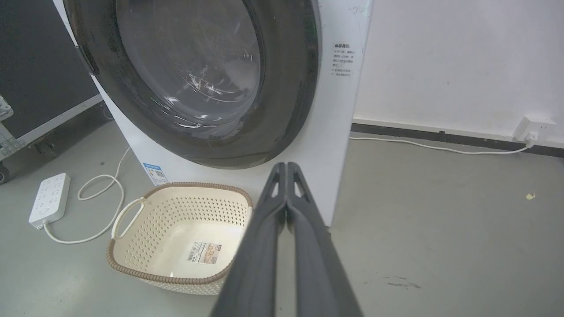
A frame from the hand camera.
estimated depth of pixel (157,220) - 59.4 centimeters.
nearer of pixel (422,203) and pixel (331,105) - Pixel (331,105).
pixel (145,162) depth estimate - 67.0 centimeters.
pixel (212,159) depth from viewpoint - 48.6 centimeters.
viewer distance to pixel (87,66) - 43.5 centimeters.
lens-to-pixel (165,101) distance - 48.7 centimeters.
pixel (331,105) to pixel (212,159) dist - 28.2 centimeters.
